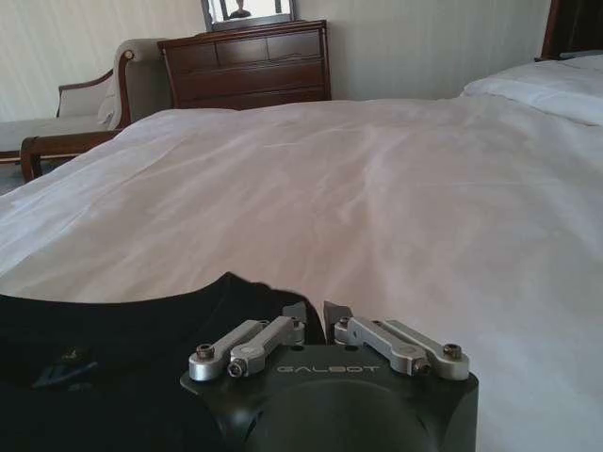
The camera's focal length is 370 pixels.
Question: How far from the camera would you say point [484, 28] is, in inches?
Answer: Close to 104.3 inches.

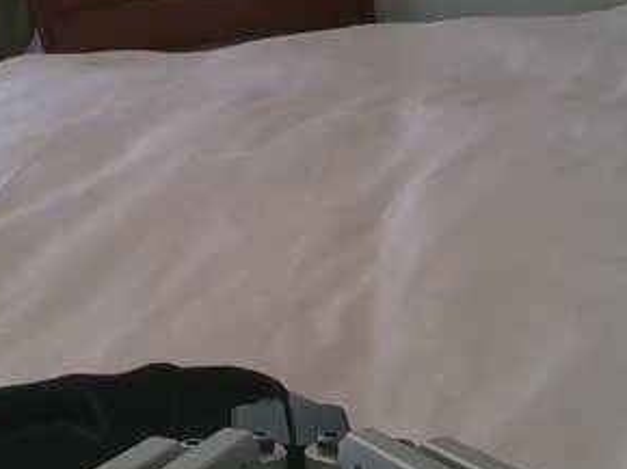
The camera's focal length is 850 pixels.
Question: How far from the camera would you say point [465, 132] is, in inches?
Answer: Close to 30.1 inches.

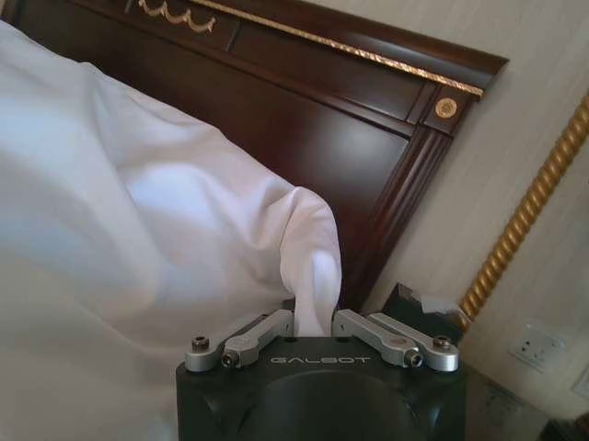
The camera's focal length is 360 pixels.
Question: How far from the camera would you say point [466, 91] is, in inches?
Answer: Close to 24.9 inches.

